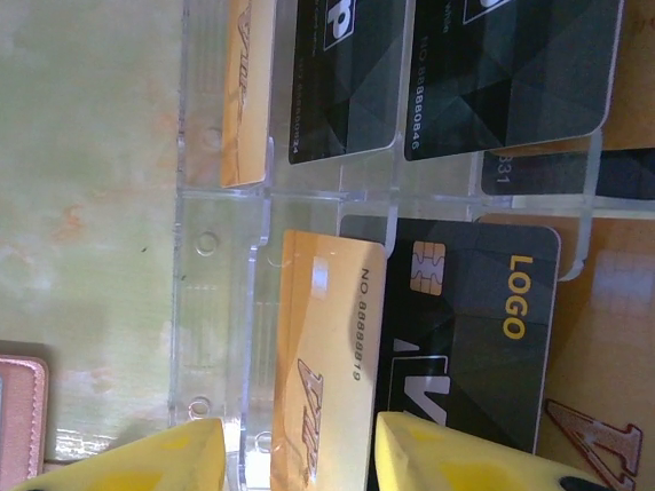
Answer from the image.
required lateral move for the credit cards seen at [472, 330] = right
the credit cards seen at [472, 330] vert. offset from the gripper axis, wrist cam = 0.9 inches up
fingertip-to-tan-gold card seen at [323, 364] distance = 0.9 inches
